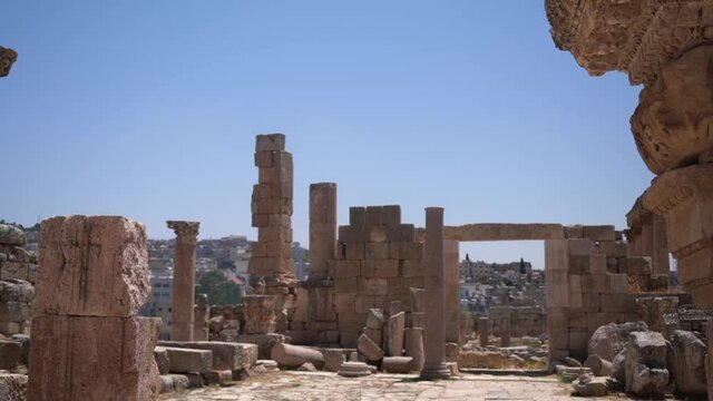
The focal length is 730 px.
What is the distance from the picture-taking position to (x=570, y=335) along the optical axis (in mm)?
15609

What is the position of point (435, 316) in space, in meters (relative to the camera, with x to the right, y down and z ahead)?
(1.45, 2.16, 13.54)

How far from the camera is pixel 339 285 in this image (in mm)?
17156

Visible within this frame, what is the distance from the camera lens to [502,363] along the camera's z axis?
66.2 feet

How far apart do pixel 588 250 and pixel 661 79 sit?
41.8 ft

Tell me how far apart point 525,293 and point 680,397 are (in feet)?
111

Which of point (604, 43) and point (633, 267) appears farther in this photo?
point (633, 267)

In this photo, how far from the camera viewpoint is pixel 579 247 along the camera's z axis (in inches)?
623

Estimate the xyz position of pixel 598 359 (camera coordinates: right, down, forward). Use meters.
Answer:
(4.29, 2.81, 12.95)

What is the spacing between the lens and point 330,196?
709 inches

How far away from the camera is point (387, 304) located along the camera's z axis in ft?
55.3

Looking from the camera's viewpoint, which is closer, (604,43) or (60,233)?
(604,43)

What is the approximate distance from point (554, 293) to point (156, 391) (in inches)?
429

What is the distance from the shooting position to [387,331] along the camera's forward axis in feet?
49.8

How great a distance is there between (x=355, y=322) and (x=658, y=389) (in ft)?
28.2

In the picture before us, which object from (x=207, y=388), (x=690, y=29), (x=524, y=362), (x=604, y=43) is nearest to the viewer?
(x=690, y=29)

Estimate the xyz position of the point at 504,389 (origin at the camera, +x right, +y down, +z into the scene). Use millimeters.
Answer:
(2304, 2947, 11414)

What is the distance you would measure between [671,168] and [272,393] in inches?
302

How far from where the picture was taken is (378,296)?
16.9 meters

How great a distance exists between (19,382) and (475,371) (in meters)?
10.6

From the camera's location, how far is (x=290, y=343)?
16.8 meters

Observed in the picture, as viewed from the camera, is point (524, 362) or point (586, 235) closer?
point (586, 235)

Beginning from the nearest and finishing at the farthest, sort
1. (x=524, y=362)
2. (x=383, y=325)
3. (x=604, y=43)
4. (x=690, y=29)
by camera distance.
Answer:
(x=690, y=29) < (x=604, y=43) < (x=383, y=325) < (x=524, y=362)
